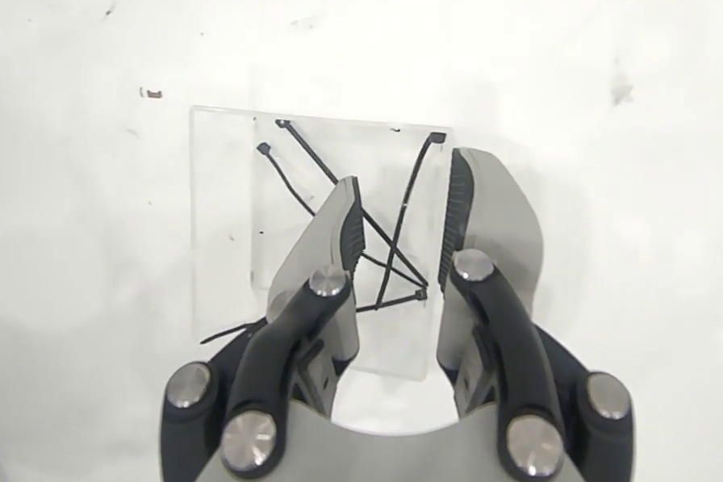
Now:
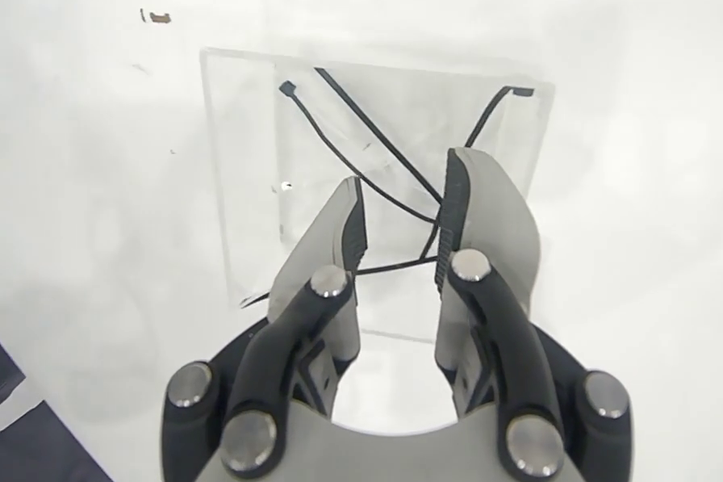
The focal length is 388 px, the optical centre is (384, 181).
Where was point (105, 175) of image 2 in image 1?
[95, 226]
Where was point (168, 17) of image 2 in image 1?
[160, 93]
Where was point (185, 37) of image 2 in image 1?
[172, 109]
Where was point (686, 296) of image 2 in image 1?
[631, 340]
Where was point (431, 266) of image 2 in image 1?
[383, 311]
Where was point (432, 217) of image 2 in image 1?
[385, 262]
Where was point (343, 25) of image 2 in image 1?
[301, 97]
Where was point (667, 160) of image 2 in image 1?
[583, 204]
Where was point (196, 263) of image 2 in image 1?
[167, 312]
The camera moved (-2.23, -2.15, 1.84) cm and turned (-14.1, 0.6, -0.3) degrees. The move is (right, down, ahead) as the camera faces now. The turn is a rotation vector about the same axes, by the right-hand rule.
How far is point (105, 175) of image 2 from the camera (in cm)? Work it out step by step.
Match in image 1: (95, 226)
Lens distortion: too large to triangulate
Depth: about 16.4 cm
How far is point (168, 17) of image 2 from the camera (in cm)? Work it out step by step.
Match in image 1: (160, 93)
Lens distortion: too large to triangulate
Depth: about 13.4 cm
